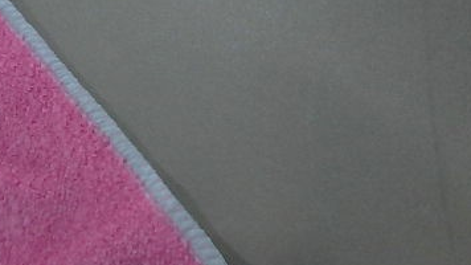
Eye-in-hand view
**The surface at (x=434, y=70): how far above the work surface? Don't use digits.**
zero millimetres

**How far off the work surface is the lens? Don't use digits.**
one hundred eighty-eight millimetres

